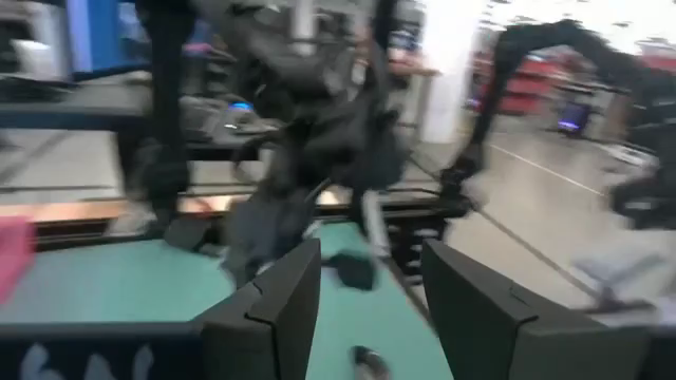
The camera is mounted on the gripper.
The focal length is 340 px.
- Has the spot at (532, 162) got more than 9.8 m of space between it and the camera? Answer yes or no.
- no
